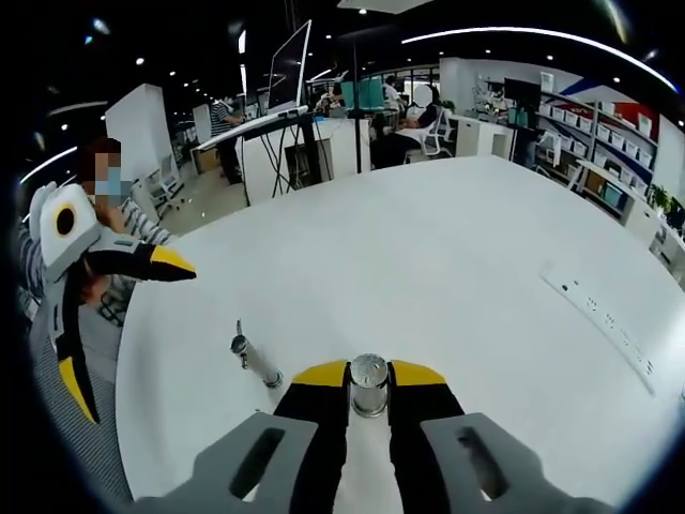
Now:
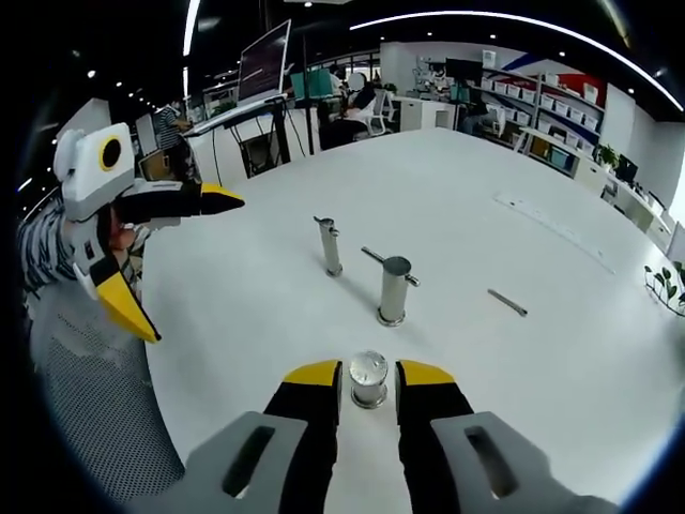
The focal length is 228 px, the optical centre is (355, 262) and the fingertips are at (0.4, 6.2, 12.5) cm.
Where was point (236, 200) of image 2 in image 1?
[187, 271]
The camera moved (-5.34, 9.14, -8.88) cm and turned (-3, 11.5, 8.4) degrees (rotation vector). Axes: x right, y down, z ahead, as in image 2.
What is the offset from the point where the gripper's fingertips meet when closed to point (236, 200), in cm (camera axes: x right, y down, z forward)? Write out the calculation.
Match in image 1: (187, 271)
Lens distortion: too large to triangulate
Depth by eye ≈ 19.6 cm
Right of the camera ≈ -11.8 cm
Down from the camera ≈ -6.1 cm
Offset = (right, down, depth) - fingertips = (-11.8, -6.1, 19.6) - (0.4, 6.2, 12.5) = (-12.2, -12.3, 7.1) cm
If I closed now, would that point be between the fingertips? no
